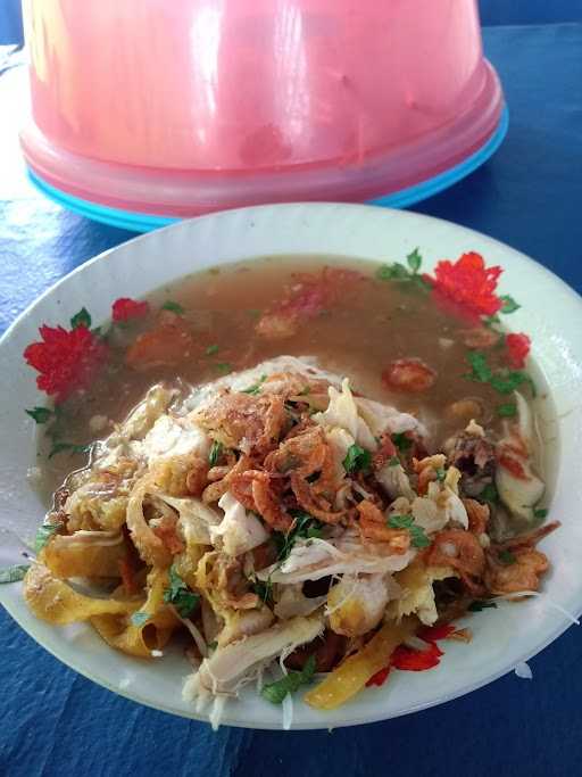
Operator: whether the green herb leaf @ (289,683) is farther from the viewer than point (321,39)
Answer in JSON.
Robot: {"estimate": false}
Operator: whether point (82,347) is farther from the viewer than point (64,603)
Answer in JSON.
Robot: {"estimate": true}
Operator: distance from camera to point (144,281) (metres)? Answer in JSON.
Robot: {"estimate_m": 0.535}
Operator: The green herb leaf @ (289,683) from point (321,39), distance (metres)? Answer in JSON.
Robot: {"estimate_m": 0.298}
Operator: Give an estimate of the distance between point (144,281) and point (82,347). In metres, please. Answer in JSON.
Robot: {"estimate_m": 0.050}
